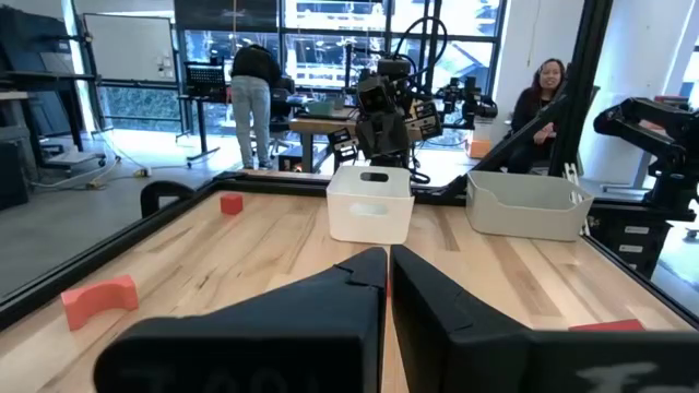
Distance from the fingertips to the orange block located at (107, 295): 39.4 cm.
